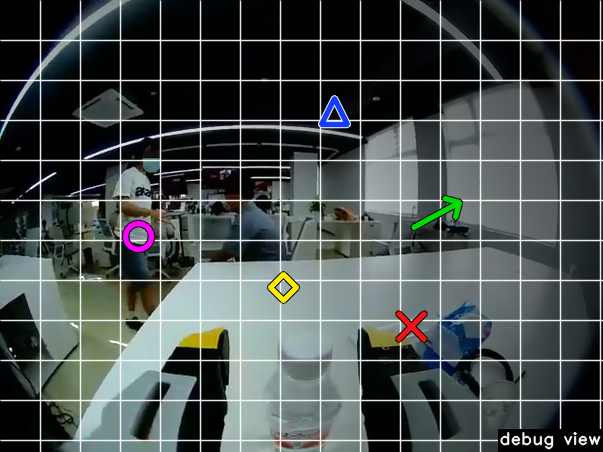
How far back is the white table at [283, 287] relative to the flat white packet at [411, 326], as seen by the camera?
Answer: 245 mm.
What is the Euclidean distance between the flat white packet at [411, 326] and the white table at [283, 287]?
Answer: 394 mm.
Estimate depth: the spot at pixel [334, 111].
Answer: 3146 mm.
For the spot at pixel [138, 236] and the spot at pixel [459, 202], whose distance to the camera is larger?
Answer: The spot at pixel [459, 202].
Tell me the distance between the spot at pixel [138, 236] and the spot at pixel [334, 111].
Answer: 3626 mm.
